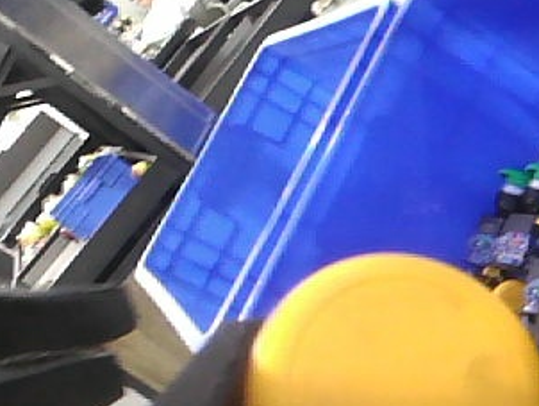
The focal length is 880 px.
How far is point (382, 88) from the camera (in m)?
0.649
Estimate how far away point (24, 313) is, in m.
0.406
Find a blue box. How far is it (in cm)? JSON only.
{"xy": [272, 124], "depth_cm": 107.6}
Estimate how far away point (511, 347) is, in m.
0.107
